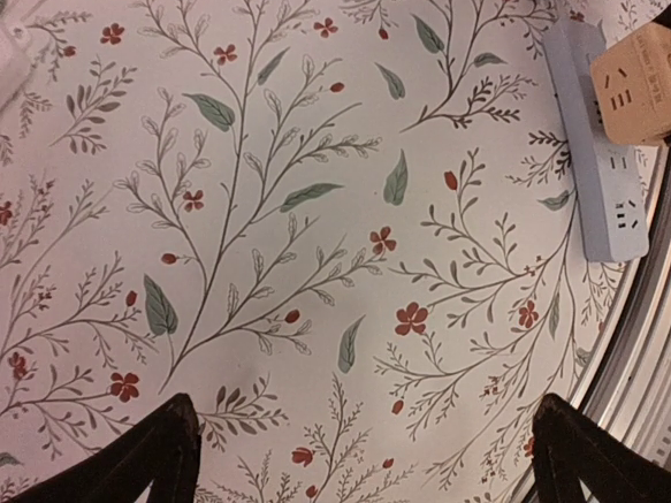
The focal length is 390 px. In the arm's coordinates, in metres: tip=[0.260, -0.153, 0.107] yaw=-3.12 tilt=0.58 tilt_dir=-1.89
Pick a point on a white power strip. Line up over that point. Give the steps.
White power strip: at (604, 166)
Where the gripper would land: (321, 344)
Gap right in the picture ≈ 0.174 m
Gap up in the picture ≈ 0.101 m
Picture right, in the arm's axes = (cos(yaw), sin(yaw)) = (cos(-3.12), sin(-3.12)) = (-1.000, -0.022)
Picture up, in the arm's axes = (-sin(yaw), cos(yaw)) = (0.022, -1.000)
Move = gap right × picture right + gap up × picture up = 0.174 × (-1.000, -0.022) + 0.101 × (0.022, -1.000) = (-0.172, -0.105) m
Target = tip + move = (0.260, -0.153) + (-0.172, -0.105) = (0.088, -0.258) m
Distance to move = √((-0.172)² + (-0.105)²) = 0.202 m
Lined up already (within 0.02 m)? 0.202 ≥ 0.02, so no
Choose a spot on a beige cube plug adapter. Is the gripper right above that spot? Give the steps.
Beige cube plug adapter: at (650, 79)
Where the gripper would land: (321, 344)
Gap right in the picture ≈ 0.157 m
Gap up in the picture ≈ 0.134 m
Picture right, in the arm's axes = (cos(yaw), sin(yaw)) = (cos(-3.12), sin(-3.12)) = (-1.000, -0.022)
Picture up, in the arm's axes = (-sin(yaw), cos(yaw)) = (0.022, -1.000)
Move = gap right × picture right + gap up × picture up = 0.157 × (-1.000, -0.022) + 0.134 × (0.022, -1.000) = (-0.154, -0.137) m
Target = tip + move = (0.260, -0.153) + (-0.154, -0.137) = (0.106, -0.290) m
Distance to move = √((-0.154)² + (-0.137)²) = 0.206 m
Lined up (within 0.02 m)? 0.206 ≥ 0.02, so no
